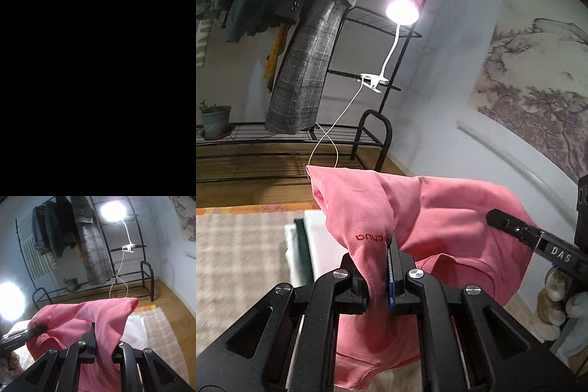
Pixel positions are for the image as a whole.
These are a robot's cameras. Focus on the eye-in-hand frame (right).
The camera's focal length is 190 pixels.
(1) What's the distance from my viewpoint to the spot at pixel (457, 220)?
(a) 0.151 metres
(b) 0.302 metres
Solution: (a)
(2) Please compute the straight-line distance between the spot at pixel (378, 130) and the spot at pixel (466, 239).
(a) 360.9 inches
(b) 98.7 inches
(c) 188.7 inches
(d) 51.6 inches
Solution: (d)
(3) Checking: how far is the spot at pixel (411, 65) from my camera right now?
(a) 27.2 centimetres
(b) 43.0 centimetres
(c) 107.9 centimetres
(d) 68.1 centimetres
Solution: (c)
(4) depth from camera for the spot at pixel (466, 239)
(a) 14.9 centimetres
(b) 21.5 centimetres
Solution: (a)
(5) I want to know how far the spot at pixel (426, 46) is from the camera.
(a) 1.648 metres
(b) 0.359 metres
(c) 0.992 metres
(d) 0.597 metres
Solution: (c)
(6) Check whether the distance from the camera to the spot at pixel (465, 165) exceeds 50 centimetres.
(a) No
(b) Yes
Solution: (b)
